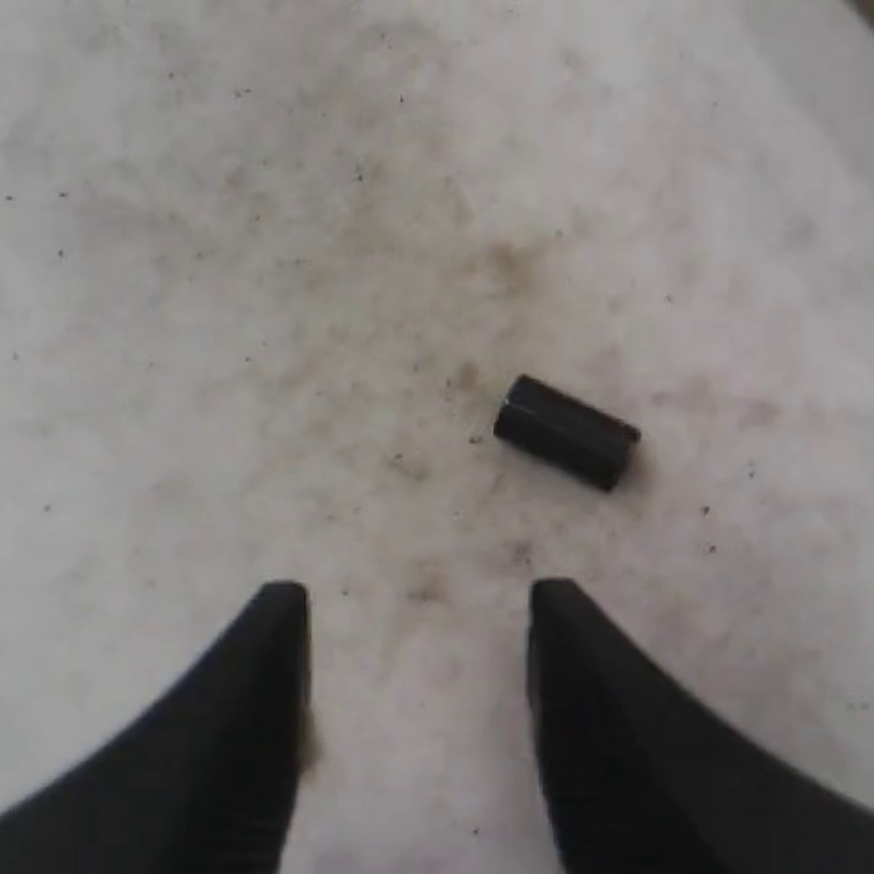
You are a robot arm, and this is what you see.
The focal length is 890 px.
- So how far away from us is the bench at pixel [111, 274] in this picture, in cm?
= 24.5
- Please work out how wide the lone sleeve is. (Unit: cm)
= 1.7
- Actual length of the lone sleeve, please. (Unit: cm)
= 3.4
